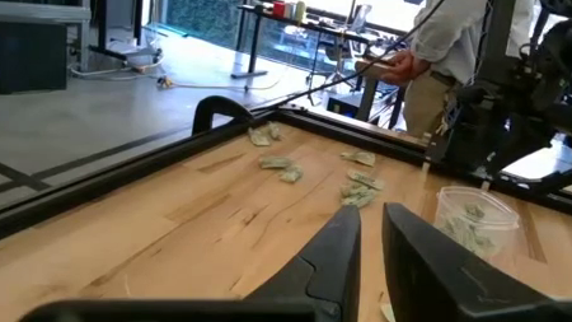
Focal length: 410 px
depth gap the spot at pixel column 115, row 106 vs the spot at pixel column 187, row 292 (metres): 3.048
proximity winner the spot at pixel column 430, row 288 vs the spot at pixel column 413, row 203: spot at pixel column 430, row 288
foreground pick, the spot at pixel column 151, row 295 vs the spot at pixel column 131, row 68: spot at pixel column 151, row 295
